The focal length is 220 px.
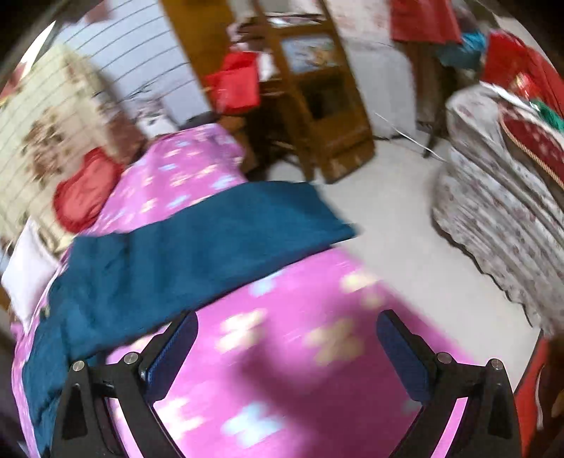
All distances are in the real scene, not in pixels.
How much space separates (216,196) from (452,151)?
1.911ft

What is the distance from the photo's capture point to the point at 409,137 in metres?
1.06

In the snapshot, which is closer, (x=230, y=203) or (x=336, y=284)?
(x=336, y=284)

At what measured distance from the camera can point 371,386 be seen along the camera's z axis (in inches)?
5.23

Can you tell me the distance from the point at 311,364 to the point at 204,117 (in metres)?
1.19

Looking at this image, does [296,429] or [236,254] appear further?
[236,254]

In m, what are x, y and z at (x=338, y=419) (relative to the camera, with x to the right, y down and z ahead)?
(0.041, 0.130, 0.124)

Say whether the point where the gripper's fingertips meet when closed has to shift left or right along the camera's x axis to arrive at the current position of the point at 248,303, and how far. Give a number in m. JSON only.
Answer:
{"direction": "left", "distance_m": 0.037}

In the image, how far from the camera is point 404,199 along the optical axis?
32.37 inches

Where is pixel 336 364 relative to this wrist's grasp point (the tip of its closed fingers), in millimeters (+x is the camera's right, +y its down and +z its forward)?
(41, 56, 23)

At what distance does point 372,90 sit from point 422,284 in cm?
103.8

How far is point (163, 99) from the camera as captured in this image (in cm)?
78.7

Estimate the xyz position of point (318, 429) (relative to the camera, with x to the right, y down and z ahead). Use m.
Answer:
(0.026, 0.138, 0.122)

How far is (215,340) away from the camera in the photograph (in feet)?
0.63

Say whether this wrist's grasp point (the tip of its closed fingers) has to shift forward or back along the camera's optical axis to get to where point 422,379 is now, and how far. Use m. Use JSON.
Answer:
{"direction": "back", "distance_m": 0.072}

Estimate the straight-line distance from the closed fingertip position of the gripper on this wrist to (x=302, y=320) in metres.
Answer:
0.06

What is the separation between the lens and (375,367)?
141 millimetres

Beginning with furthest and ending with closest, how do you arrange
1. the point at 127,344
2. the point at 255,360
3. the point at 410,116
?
the point at 410,116, the point at 127,344, the point at 255,360

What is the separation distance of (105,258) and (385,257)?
773 millimetres

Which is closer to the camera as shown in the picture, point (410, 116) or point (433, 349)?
point (433, 349)

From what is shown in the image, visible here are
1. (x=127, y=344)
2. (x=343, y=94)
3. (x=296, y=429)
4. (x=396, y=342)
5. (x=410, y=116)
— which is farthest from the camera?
(x=410, y=116)

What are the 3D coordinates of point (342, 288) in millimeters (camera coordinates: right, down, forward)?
(53, 36, 193)

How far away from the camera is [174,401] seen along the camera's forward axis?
15.9 cm

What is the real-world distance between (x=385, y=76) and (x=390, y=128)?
33.5 cm

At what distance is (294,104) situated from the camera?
736 mm

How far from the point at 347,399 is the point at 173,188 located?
0.49 meters

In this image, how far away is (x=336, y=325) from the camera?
17.3cm
